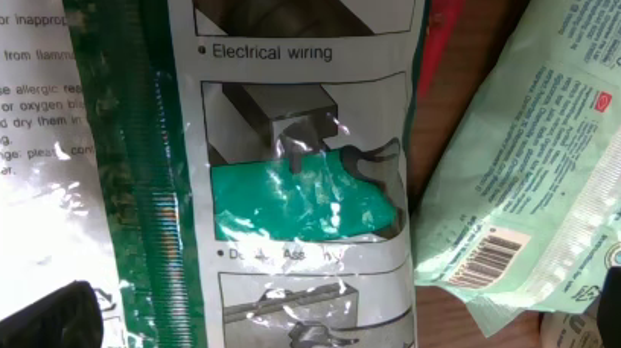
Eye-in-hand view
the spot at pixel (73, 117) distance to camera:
106 mm
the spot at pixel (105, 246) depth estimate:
120 mm
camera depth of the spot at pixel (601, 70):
124 mm
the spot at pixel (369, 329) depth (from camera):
129 mm
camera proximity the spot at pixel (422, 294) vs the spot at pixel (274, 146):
the spot at pixel (274, 146)
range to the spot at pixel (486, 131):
139 mm
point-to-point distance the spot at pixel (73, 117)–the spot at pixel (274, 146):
42 mm
